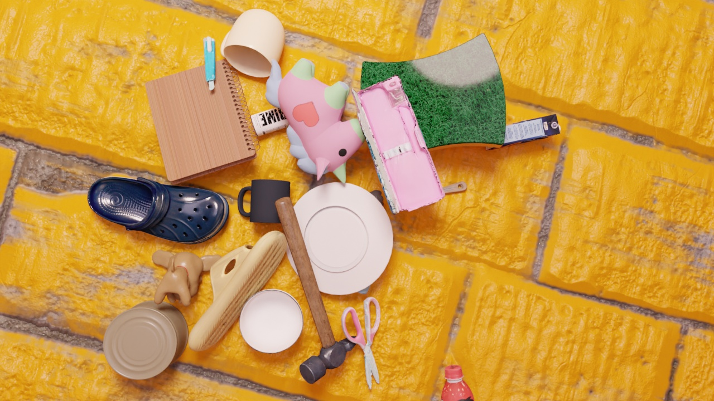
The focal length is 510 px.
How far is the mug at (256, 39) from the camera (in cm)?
94.3
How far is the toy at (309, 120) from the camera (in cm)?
90.8
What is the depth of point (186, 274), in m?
0.858
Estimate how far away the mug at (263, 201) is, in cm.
94.7
